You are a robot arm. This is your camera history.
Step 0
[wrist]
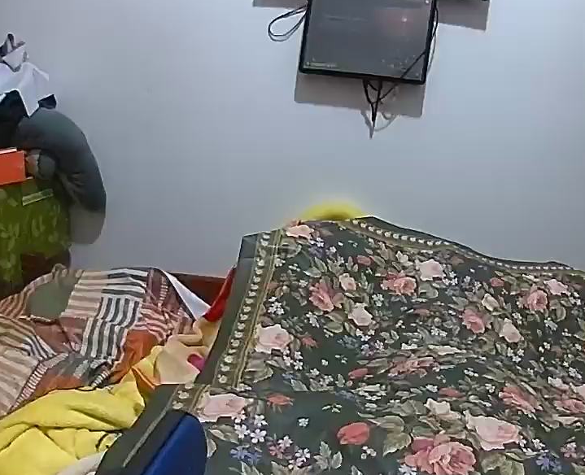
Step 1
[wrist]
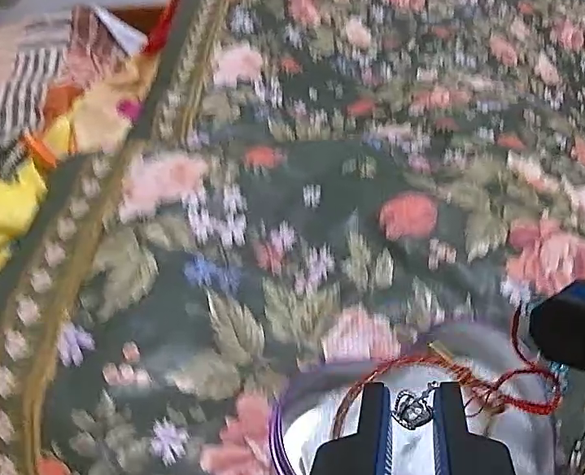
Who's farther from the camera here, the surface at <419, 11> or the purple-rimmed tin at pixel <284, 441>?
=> The surface at <419, 11>.
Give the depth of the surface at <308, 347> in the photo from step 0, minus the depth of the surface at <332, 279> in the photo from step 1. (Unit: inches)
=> 18.5 in.
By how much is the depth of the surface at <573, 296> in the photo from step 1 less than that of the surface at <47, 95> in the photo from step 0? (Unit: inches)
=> 56.1 in.
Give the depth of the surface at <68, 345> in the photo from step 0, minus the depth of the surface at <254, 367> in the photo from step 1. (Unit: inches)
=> 29.4 in.
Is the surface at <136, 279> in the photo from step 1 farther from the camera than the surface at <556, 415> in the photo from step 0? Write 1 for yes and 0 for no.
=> 0
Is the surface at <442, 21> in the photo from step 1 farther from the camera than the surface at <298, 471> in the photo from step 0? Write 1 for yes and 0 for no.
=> 1
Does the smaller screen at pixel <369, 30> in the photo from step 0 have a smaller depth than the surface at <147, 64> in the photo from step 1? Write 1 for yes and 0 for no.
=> 0
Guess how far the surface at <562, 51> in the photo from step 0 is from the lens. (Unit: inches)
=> About 55.3 in.
